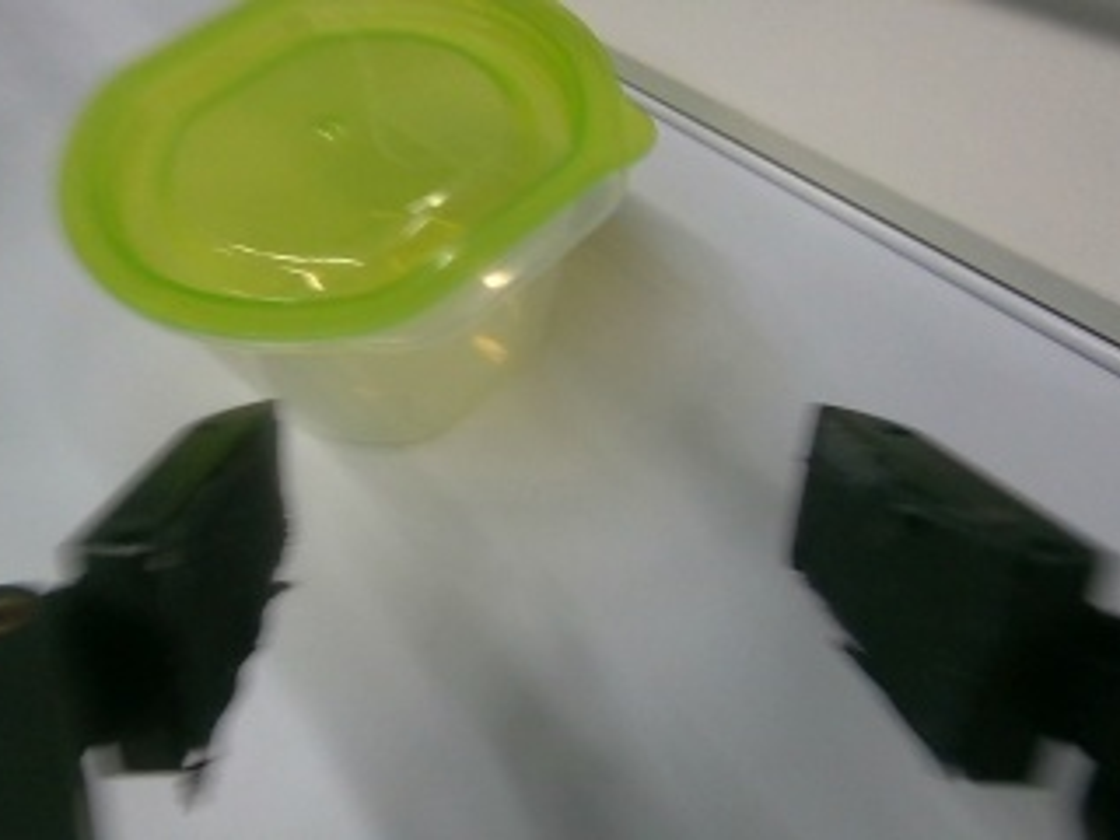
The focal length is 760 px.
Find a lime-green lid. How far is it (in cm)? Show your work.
Location: (334, 148)
Opposite edges: (64, 169), (614, 169)
Apparent size = 614 − 64 = 550 px
True size ≈ 10.2 cm
Distance = focal length × true size ÷ apparent size = 760 × 10.2 ÷ 550 = 14.1 cm
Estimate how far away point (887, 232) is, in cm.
18.5
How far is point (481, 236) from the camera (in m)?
0.119
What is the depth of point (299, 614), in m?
0.155
